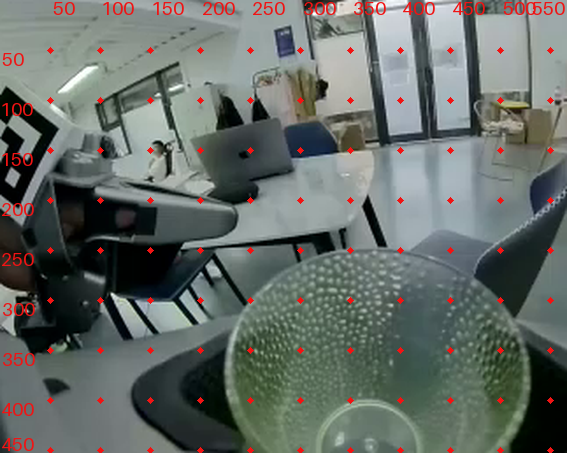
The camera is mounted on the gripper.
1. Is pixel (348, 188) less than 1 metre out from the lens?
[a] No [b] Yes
[b] Yes
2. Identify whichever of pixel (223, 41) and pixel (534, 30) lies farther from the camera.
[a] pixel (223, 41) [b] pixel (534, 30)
[a] pixel (223, 41)
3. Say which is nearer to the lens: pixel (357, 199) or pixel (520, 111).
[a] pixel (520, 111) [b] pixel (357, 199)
[b] pixel (357, 199)
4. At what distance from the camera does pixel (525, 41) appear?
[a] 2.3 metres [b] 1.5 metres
[a] 2.3 metres
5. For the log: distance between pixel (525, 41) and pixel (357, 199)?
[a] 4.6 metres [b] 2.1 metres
[a] 4.6 metres
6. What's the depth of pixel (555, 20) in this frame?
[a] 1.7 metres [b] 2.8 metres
[a] 1.7 metres
